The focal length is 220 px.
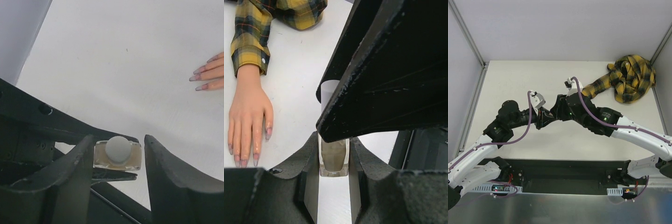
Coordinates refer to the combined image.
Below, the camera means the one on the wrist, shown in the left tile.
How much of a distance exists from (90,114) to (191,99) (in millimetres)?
220

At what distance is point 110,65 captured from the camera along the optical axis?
493 mm

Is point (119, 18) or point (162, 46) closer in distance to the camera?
point (162, 46)

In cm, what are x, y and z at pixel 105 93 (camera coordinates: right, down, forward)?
(-1.4, -4.1, 48.6)

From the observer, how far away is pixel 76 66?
1.764 feet

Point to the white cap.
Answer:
(118,148)

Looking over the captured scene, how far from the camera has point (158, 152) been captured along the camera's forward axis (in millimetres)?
108

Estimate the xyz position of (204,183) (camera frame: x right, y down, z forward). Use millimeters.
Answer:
(31, 24, 71)

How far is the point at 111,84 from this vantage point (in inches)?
18.99

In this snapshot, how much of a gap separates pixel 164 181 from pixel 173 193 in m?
0.013

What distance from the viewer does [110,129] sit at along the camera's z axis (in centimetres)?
46.6

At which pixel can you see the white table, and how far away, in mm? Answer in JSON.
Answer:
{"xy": [137, 44], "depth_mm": 468}

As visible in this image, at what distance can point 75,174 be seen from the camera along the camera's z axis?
3.53 inches

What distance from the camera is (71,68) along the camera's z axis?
1.784ft

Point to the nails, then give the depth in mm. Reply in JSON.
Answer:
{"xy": [199, 78], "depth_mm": 386}

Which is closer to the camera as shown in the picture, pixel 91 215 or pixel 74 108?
pixel 91 215

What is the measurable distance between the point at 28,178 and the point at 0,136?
0.076 meters

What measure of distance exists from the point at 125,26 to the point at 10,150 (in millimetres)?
415

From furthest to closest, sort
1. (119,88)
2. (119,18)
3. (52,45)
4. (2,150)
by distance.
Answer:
1. (52,45)
2. (119,18)
3. (119,88)
4. (2,150)

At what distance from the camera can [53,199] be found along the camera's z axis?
6.0 centimetres
